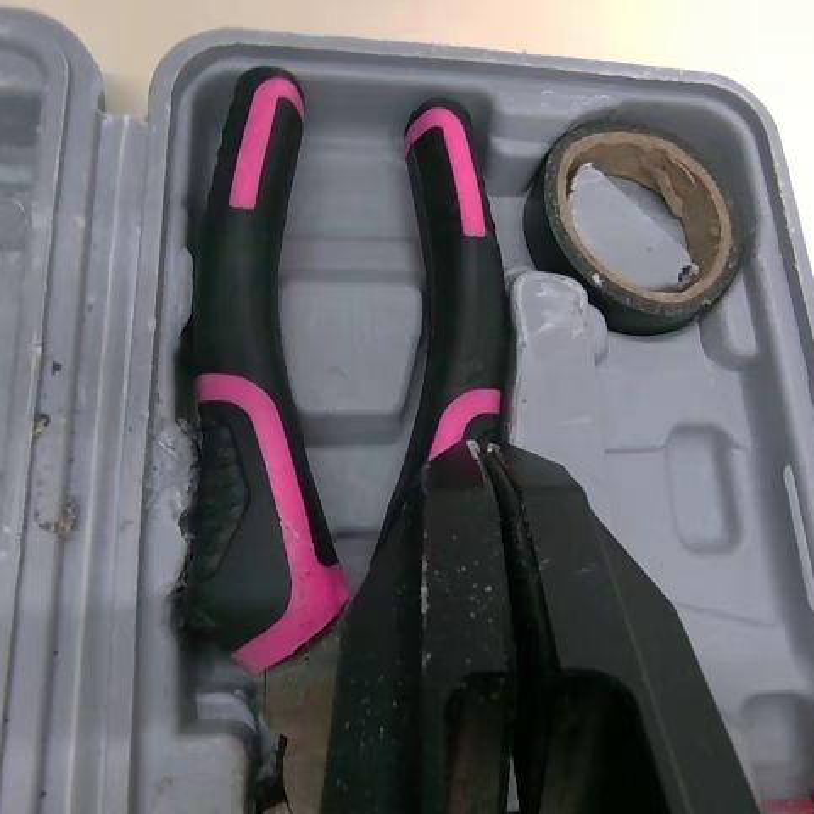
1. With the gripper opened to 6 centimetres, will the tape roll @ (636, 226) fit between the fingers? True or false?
True
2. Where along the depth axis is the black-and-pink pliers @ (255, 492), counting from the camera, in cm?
9.5 centimetres
